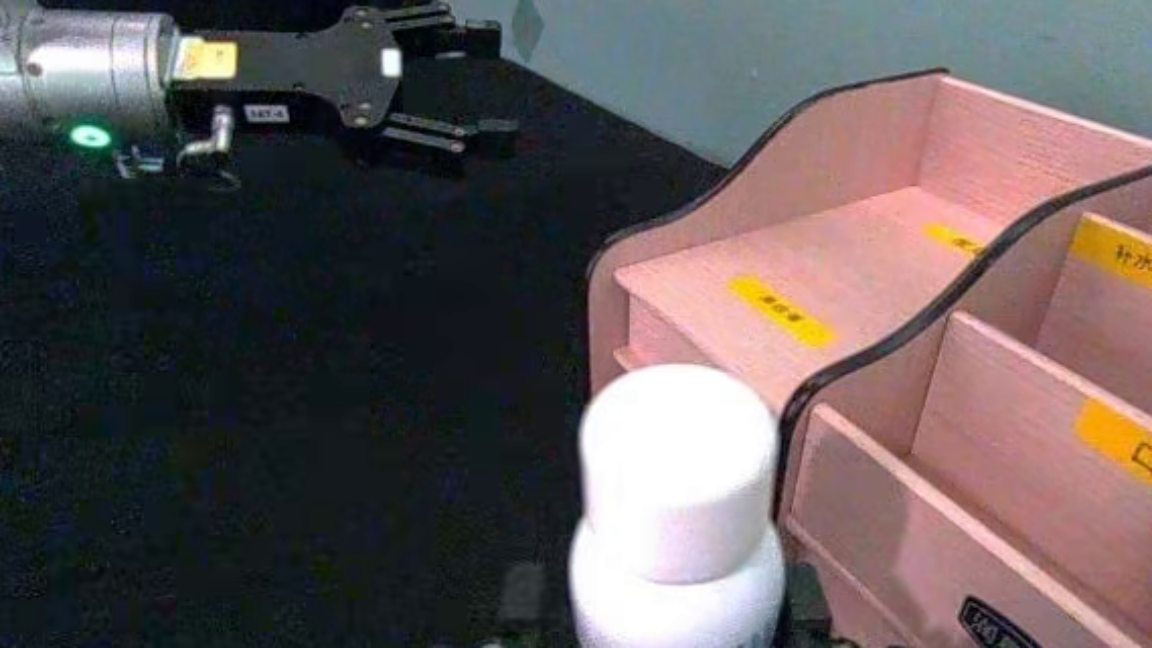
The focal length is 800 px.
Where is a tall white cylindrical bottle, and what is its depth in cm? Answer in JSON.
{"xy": [677, 557], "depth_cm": 13.2}
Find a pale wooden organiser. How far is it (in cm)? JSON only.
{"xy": [1001, 304], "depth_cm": 26.6}
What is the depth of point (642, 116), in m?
0.70
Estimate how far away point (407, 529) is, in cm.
31.3
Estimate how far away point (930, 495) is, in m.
0.20
